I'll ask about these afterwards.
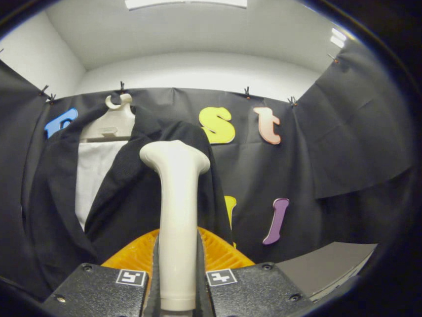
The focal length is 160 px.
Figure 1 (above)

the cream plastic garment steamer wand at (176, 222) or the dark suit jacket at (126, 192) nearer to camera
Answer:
the cream plastic garment steamer wand
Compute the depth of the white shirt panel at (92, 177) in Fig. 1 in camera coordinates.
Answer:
0.213 m
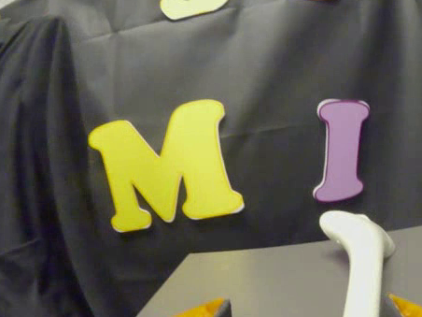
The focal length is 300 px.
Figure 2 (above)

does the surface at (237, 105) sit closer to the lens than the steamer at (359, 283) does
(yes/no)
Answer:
no
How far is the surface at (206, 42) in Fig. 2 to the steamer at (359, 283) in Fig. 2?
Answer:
0.723 m
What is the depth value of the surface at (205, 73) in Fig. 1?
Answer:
1.145 m
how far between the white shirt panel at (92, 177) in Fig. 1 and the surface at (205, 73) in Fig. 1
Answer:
1.273 m
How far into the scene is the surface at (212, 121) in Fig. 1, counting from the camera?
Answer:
0.843 m
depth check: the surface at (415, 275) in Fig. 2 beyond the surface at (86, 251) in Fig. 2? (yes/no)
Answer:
no
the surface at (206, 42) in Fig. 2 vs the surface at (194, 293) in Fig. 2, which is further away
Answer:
the surface at (206, 42) in Fig. 2
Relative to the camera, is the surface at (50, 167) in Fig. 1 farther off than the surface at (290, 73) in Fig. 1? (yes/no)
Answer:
no
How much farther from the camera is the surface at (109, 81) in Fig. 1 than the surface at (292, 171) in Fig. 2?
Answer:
0.409 m
